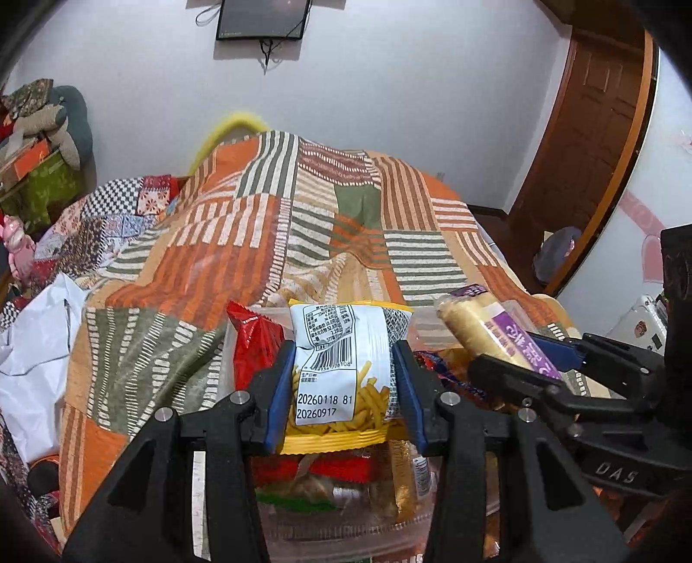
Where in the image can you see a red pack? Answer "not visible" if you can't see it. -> (251, 347)
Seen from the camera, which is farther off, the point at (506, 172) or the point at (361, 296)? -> the point at (506, 172)
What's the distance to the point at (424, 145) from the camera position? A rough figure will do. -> 1466 mm
